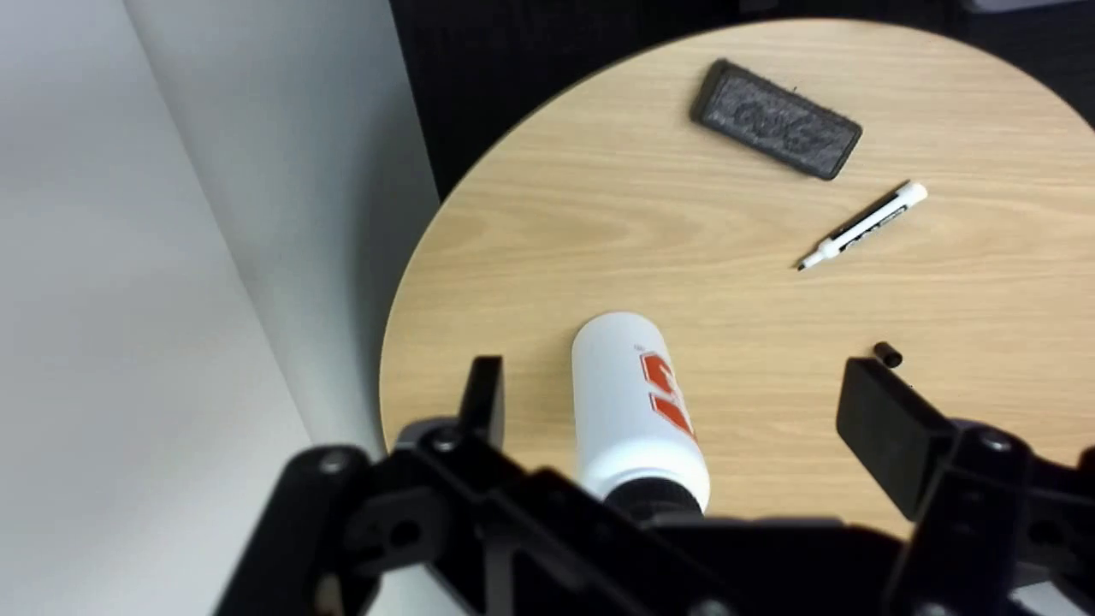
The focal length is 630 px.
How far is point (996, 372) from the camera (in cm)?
61.8
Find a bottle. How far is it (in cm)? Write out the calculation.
Position in the image: (618, 385)
Opposite edges: (574, 419), (688, 412)
Apparent span = sqrt((688 - 574)^2 + (419 - 412)^2) = 114 px
True span ≈ 8.6 cm
Depth = focal length * true span / apparent span = 630 * 8.6 / 114 = 47.5 cm
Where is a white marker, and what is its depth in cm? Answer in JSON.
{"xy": [864, 225], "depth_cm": 53.4}
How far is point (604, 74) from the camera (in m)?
0.492
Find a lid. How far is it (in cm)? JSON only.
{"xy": [653, 494], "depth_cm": 38.2}
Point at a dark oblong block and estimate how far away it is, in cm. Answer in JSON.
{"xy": [776, 121], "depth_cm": 48.6}
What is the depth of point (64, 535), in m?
0.290
